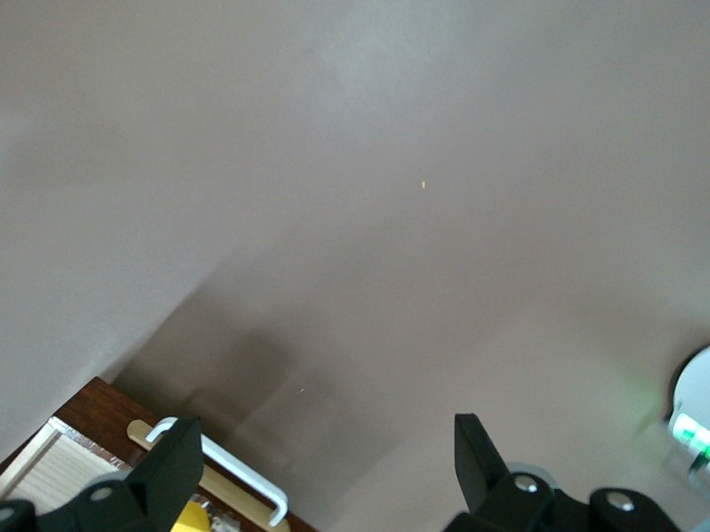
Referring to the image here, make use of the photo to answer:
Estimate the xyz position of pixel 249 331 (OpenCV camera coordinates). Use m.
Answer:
(-0.141, 0.083, 0.555)

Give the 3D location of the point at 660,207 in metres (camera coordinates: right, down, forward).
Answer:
(0.391, -0.077, 0.549)

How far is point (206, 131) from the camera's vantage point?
492 millimetres

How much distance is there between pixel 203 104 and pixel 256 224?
14.7 centimetres

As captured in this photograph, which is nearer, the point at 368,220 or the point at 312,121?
the point at 312,121

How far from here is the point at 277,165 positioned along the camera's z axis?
50.7cm

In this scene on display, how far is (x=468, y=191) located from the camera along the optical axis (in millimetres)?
529

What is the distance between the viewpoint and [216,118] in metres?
0.490

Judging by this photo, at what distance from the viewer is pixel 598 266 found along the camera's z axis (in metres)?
0.564

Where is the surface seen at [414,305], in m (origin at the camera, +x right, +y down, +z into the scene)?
(0.074, 0.049, 0.561)

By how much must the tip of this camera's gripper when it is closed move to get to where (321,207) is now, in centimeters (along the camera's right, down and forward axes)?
(-3.4, -13.3, 35.9)

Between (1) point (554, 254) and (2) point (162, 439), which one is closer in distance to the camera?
(2) point (162, 439)

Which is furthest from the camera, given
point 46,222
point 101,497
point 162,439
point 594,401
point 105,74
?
point 594,401

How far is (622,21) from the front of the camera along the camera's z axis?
0.491m

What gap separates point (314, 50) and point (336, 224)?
0.652ft

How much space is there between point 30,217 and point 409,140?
1.504ft

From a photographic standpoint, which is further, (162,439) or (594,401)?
(594,401)

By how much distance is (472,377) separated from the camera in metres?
0.593

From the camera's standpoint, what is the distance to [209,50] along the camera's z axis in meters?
0.471

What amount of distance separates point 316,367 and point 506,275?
27.8cm

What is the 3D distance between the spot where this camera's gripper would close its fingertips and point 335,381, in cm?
42.9

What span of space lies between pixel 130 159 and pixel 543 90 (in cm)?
49.0

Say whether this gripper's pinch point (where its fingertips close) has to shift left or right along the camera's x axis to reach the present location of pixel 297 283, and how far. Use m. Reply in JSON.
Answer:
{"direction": "left", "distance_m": 0.065}

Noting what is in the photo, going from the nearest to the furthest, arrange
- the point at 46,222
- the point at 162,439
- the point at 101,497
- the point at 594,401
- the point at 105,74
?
the point at 101,497, the point at 162,439, the point at 105,74, the point at 46,222, the point at 594,401

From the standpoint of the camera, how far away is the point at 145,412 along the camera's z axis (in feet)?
1.498

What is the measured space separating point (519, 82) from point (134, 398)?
0.629 meters

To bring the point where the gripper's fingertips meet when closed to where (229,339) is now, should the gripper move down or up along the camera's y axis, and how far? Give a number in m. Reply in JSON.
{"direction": "down", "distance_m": 0.034}
